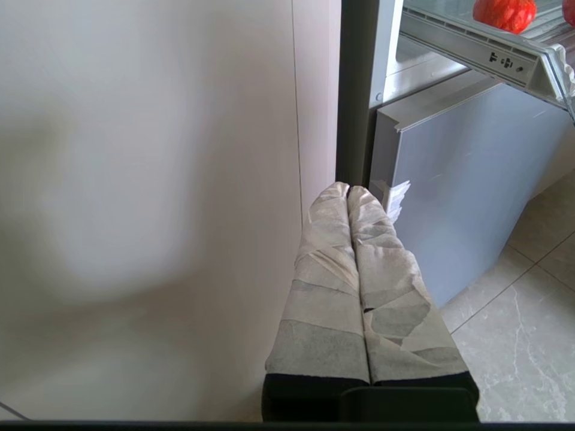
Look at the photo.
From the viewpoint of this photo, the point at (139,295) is 0.523 metres away.
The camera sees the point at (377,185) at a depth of 0.598 metres.
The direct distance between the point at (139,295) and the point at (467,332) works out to 0.994 metres.
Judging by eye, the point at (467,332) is 1.145 metres from the camera.
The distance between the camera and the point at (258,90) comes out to 0.441 metres.
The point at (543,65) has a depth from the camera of 0.392 metres.
